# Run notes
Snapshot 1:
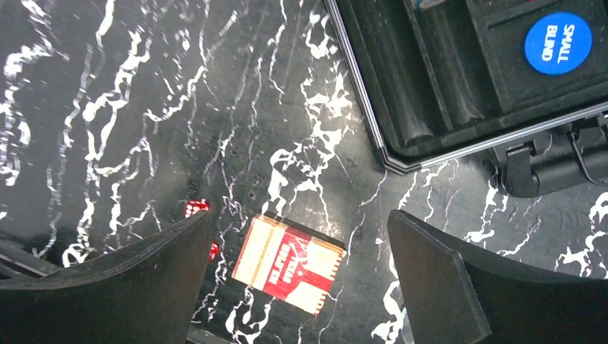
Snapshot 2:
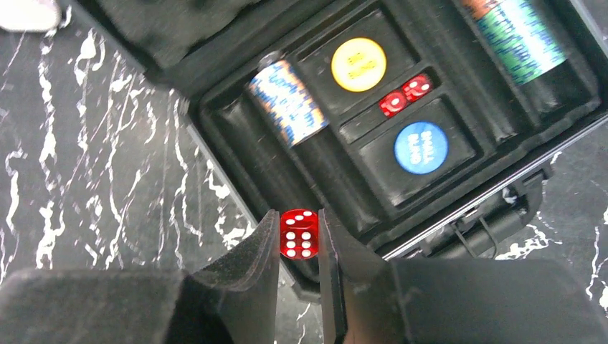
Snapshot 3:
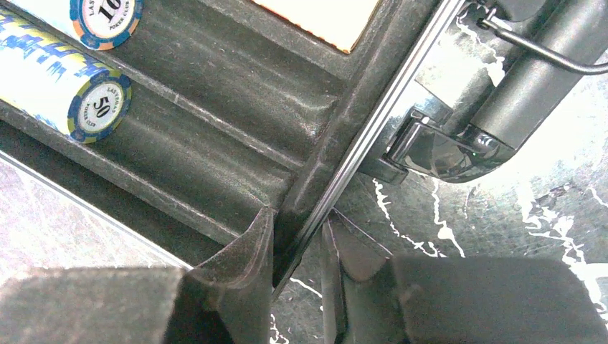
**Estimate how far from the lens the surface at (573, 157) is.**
approximately 0.139 meters

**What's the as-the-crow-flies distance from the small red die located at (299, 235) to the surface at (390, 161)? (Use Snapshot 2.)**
approximately 0.181 meters

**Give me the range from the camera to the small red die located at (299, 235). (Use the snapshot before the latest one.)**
approximately 0.142 meters

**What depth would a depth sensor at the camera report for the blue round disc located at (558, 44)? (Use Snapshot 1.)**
approximately 0.249 meters

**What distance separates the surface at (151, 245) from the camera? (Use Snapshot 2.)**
approximately 0.321 meters

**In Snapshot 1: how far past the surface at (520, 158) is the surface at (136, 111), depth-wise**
approximately 0.088 meters

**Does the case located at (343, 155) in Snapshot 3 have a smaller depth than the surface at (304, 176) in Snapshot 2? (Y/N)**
Y

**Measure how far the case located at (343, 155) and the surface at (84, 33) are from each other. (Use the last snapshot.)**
approximately 0.117 meters

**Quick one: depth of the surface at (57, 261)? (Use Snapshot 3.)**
approximately 0.233 meters

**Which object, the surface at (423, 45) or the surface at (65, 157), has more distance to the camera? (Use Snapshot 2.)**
the surface at (65, 157)

